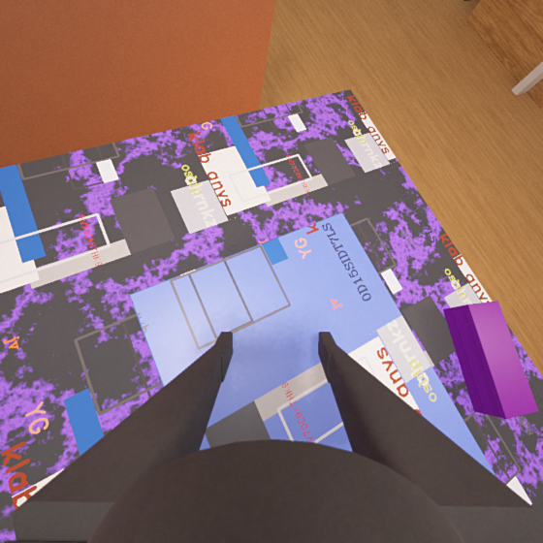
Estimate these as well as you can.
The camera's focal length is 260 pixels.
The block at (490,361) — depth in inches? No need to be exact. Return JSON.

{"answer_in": 9}

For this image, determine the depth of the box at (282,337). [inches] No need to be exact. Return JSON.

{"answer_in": 7}

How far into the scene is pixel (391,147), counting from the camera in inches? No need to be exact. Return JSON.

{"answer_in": 48}

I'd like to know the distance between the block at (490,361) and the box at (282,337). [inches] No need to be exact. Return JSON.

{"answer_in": 7}

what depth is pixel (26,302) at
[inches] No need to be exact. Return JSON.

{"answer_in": 8}

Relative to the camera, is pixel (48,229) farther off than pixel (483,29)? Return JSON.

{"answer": false}

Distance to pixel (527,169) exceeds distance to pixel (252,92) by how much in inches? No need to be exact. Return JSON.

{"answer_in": 31}

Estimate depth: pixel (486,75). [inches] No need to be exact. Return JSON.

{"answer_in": 60}

